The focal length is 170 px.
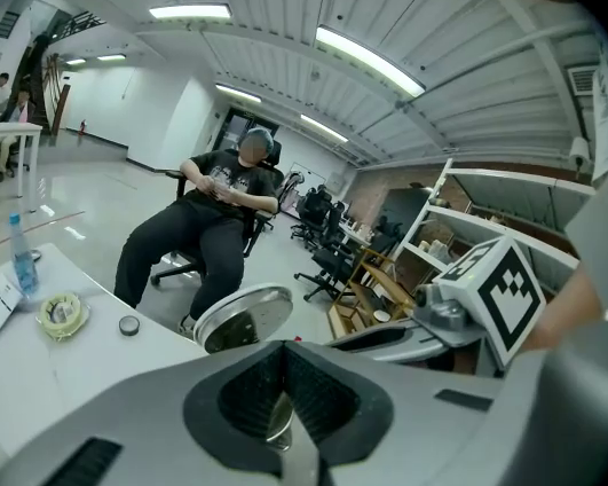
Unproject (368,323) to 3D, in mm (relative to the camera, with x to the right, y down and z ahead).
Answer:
(634, 765, 1537)

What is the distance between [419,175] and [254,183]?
2989 millimetres

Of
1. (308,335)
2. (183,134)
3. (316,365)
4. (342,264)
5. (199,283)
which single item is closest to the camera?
(316,365)

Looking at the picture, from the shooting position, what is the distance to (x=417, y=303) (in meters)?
0.15

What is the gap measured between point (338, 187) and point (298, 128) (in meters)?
2.05

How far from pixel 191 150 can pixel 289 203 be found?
11.530 feet

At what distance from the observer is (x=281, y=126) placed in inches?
180.08

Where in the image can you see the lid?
[243,315]

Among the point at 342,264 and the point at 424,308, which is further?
the point at 342,264

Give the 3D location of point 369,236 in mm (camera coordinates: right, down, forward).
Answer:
(1166, -121, 3051)

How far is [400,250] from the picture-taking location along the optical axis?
162.5cm

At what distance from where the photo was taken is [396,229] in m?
1.64

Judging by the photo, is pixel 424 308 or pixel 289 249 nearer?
pixel 424 308

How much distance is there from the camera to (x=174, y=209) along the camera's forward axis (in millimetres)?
731

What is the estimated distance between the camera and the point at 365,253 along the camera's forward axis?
5.088 feet

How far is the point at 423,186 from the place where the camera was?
1993 millimetres

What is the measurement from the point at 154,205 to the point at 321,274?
233.7 centimetres

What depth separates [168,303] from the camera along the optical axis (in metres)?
0.83
